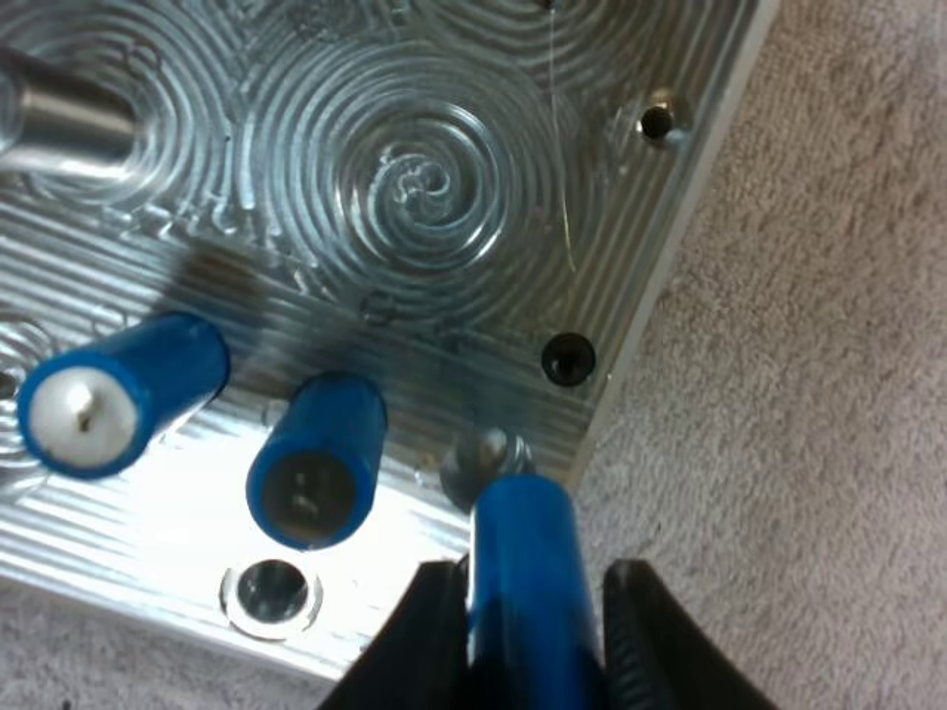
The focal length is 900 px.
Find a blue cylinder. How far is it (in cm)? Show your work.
Pixel: (314, 472)
Endpoints: (260, 450), (378, 471)
Size in the image = sqrt((378 - 260)^2 + (471 - 450)^2) = 120 px
Real size: about 1.7 cm
Distance = focal length * real size / size in the image = 900 * 1.7 / 120 = 12.8 cm
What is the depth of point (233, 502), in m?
0.174
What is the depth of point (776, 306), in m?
0.235
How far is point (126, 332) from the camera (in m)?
0.141
